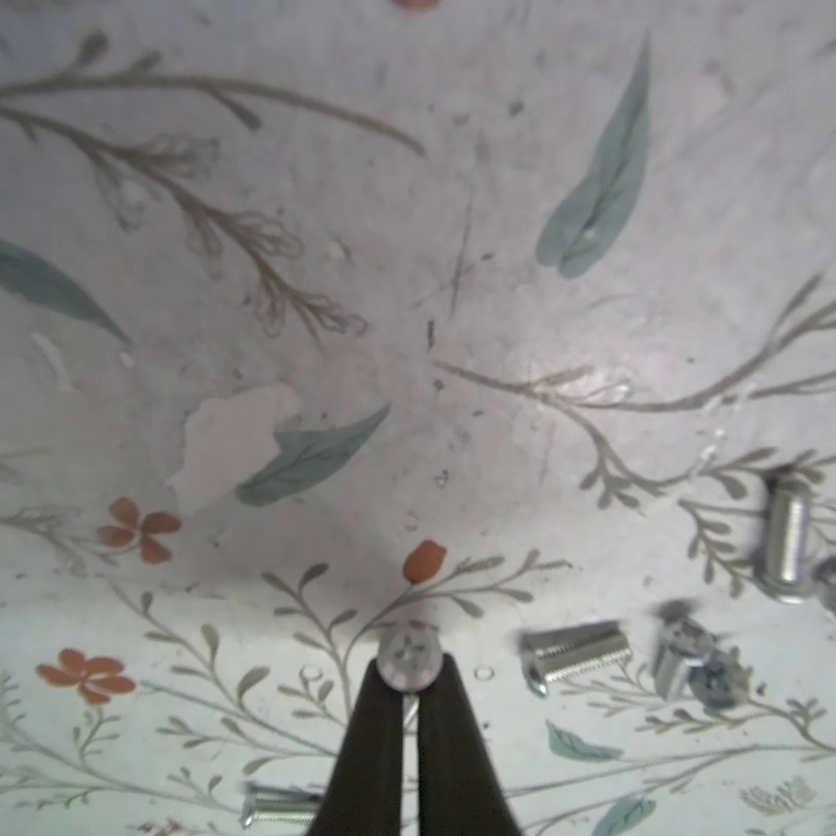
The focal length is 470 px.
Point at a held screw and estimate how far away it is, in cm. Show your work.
Location: (407, 655)
Edges: (376, 657), (443, 657)
Size in pixels = 443 − 376 = 67 px
True size ≈ 1.4 cm
Depth = focal length × true size ÷ size in pixels = 470 × 1.4 ÷ 67 = 9.8 cm
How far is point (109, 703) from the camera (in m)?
0.112
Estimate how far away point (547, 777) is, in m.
0.132
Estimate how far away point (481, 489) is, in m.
0.085
